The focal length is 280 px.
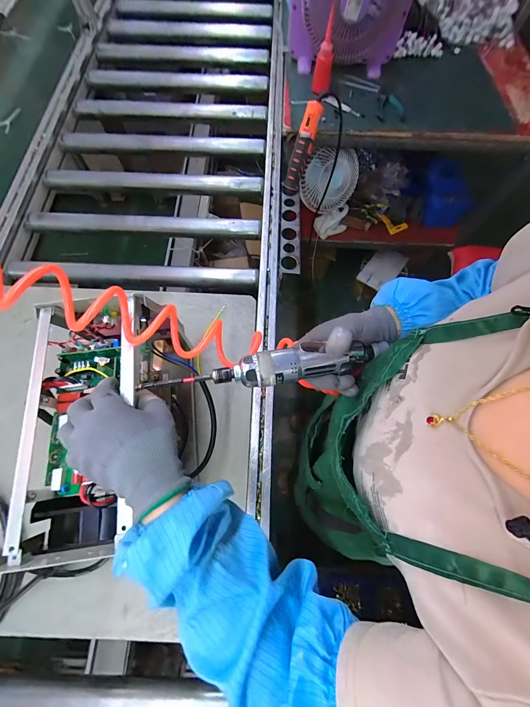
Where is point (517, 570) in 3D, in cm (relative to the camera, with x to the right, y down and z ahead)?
(13.1, 11.2, 14.7)

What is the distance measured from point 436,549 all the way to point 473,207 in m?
1.30

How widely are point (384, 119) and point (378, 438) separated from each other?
927 mm

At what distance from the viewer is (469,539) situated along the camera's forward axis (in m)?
0.17

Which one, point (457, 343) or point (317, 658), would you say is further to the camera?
point (457, 343)

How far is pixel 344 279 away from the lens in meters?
1.51

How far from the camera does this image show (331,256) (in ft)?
4.36

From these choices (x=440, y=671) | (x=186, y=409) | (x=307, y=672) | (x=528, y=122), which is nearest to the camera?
(x=440, y=671)

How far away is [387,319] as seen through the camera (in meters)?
0.35

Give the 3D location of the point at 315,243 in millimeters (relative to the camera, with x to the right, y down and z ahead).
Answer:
(218, -476, 1222)

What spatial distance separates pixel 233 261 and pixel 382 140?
688mm

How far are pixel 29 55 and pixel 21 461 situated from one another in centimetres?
148.5

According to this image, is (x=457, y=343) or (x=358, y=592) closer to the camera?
(x=457, y=343)

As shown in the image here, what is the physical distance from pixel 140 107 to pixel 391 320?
112.2 centimetres

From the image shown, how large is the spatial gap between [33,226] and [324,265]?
1126 mm

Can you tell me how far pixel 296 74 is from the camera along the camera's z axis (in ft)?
2.94

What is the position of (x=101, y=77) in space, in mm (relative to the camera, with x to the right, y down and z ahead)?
(-567, -960, 987)

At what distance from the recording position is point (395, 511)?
0.701 ft

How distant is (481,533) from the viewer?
0.16 meters

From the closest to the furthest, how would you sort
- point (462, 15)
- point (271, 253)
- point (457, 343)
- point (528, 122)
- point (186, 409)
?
point (457, 343), point (186, 409), point (271, 253), point (528, 122), point (462, 15)

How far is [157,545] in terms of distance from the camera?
7.89 inches

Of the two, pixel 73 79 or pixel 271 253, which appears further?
pixel 73 79

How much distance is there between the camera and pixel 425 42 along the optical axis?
83.7 centimetres
